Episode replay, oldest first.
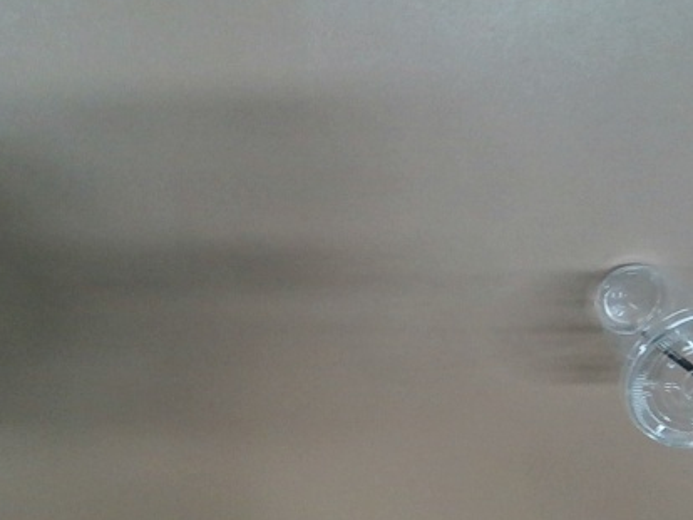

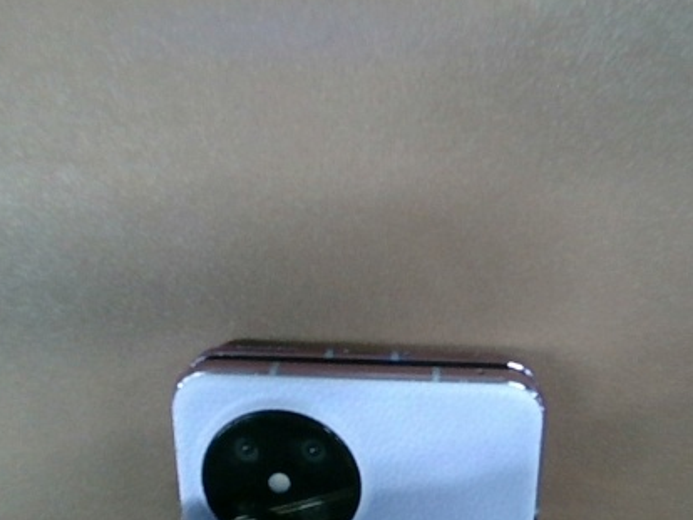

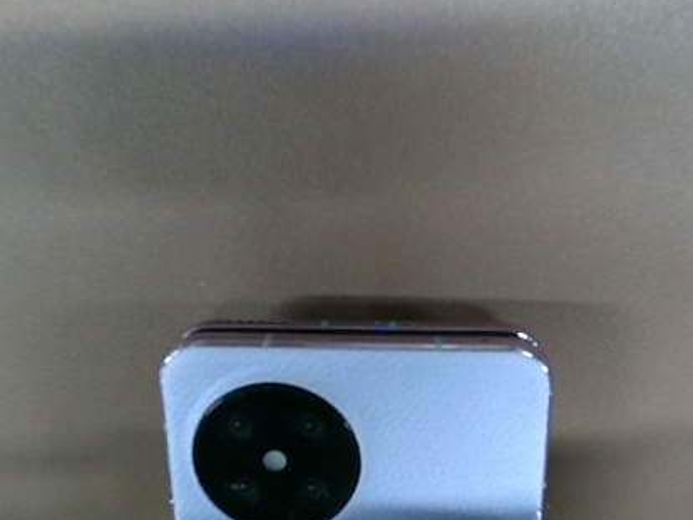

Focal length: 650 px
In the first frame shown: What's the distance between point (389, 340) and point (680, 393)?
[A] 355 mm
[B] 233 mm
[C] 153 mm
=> B
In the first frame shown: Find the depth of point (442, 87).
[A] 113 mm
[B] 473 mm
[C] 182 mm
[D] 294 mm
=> B
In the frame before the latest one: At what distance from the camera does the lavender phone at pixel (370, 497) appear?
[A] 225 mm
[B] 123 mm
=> B
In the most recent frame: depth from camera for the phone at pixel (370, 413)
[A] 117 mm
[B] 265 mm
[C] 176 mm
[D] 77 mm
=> A
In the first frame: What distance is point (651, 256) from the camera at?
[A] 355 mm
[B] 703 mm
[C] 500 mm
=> C
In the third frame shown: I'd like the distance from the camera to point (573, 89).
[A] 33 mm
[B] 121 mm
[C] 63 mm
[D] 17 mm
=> B
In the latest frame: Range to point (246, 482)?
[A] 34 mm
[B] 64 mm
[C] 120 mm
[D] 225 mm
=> C
